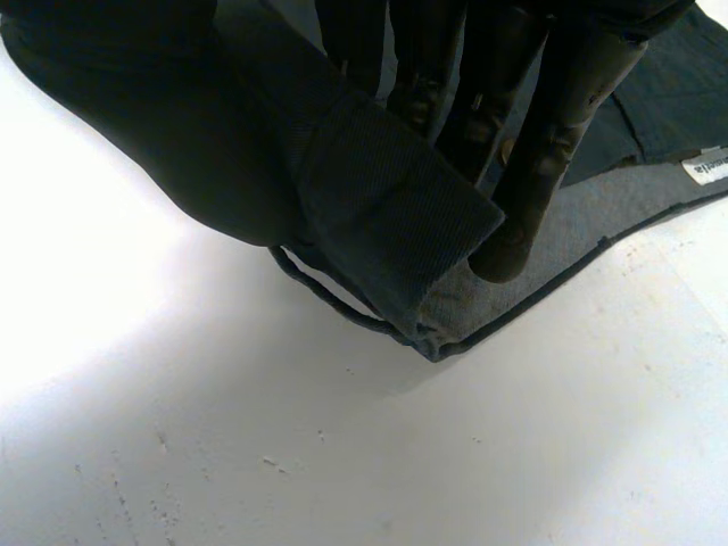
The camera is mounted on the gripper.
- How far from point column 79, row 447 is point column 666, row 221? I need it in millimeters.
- 264 mm
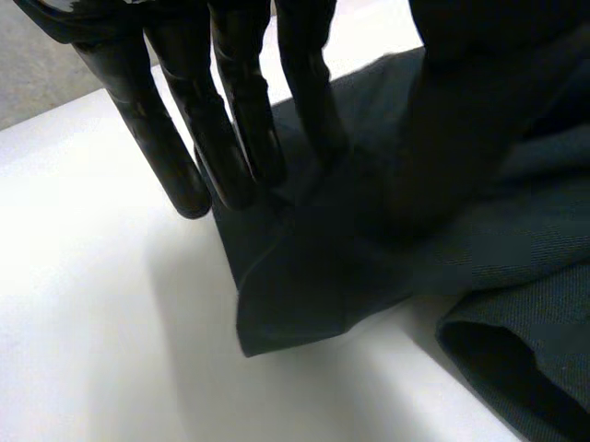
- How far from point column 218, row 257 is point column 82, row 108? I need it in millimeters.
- 377 mm
